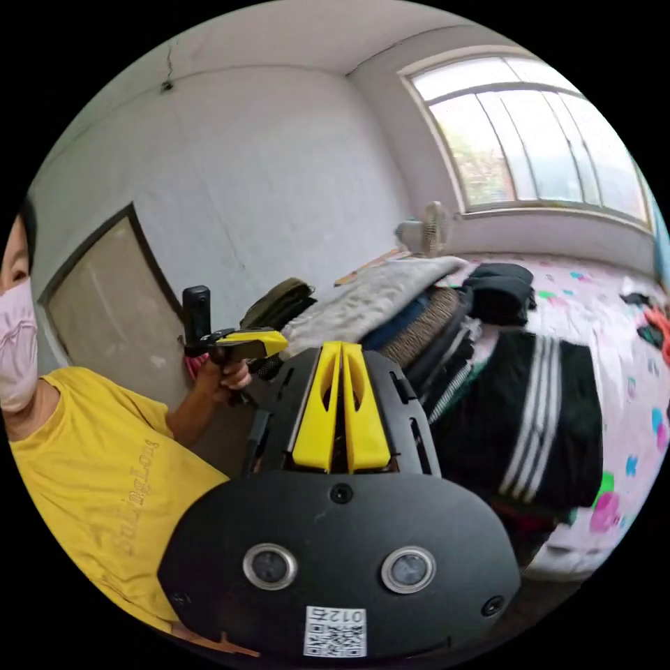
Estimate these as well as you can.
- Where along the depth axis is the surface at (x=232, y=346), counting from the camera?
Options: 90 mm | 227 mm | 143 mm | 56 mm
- 227 mm
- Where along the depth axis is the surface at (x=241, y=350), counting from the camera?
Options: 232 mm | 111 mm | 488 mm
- 232 mm
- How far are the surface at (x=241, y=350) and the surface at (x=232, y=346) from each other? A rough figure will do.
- 13 mm
